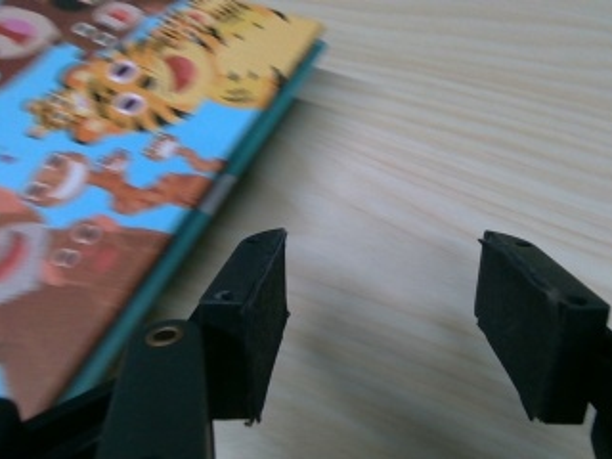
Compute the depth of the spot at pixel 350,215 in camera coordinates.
13.5 centimeters
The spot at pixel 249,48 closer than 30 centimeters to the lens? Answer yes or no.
yes
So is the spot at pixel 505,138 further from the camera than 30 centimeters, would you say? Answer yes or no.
no
